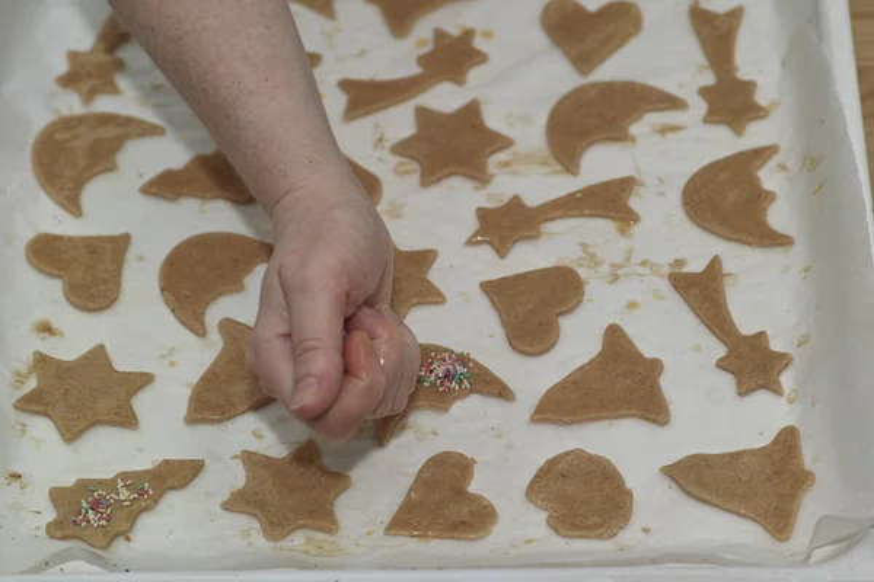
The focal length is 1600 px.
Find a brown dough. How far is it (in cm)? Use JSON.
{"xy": [557, 208], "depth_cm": 73.1}
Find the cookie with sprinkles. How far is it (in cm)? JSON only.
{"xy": [114, 501], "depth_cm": 66.7}
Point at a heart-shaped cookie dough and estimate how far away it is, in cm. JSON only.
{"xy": [82, 266], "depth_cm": 73.0}
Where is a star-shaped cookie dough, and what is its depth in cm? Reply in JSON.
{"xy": [83, 393], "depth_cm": 69.5}
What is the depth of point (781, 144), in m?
0.742
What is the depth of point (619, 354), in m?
0.689
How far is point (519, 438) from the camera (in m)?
0.676
